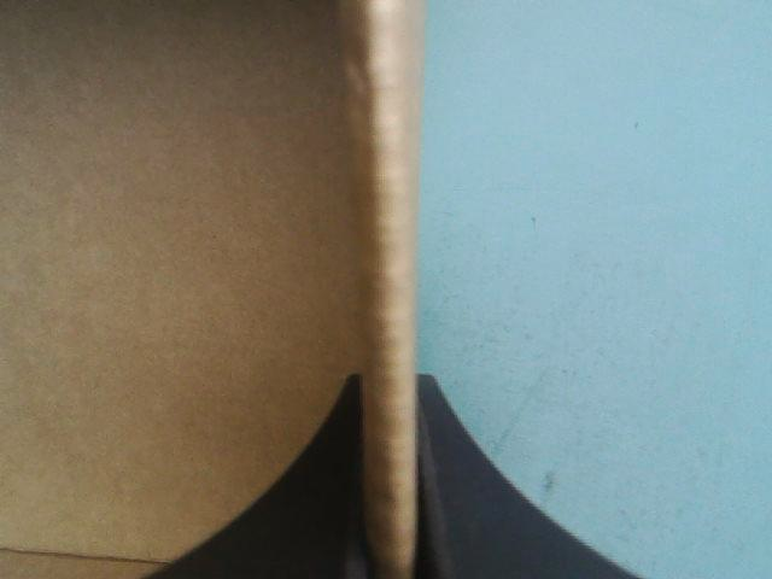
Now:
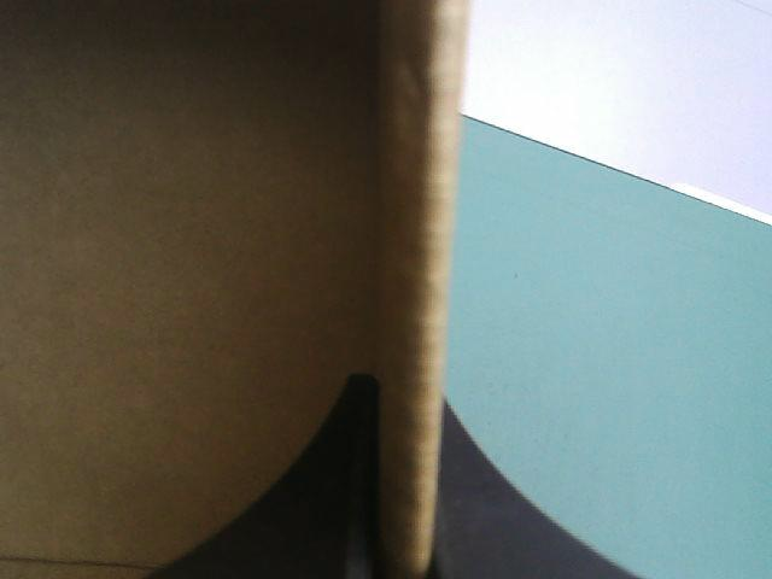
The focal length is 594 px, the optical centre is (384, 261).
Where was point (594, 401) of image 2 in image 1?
[735, 280]
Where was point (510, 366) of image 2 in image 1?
[617, 241]
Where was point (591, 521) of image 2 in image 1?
[722, 428]
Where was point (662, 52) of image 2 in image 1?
out of view
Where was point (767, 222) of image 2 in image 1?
out of view
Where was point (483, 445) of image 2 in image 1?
[576, 338]
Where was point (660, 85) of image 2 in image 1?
out of view
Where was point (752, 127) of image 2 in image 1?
out of view
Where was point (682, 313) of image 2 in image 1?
out of view
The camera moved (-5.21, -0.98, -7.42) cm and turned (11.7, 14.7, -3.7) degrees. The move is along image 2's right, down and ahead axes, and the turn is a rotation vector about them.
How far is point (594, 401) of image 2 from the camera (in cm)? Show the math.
Same point in image 1: (735, 280)
Lens distortion: small
Corrected for the turn = (735, 280) rotated by (-11.7, -14.7, 3.7) degrees = (554, 412)
Parallax in x = 554 - 594 = -40 px
Pixels from centre = 554 - 384 = 170 px
Depth = (focal length × move right - pixels from centre × move ahead) / parallax = (594 × (-5.21) - 170 × (-7.42)) / (-40) = (-3094.74 - (-1261.4)) / (-40) = -1833.34 / (-40) = 45.8 cm
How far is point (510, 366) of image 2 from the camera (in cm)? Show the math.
Same point in image 1: (617, 241)
Lens distortion: small
Corrected for the turn = (617, 241) rotated by (-11.7, -14.7, 3.7) degrees = (453, 371)
Parallax in x = 453 - 510 = -57 px
Pixels from centre = 453 - 384 = 69 px
Depth = (focal length × move right - pixels from centre × move ahead) / parallax = (594 × (-5.21) - 69 × (-7.42)) / (-57) = (-3094.74 - (-511.98)) / (-57) = -2582.76 / (-57) = 45.3 cm
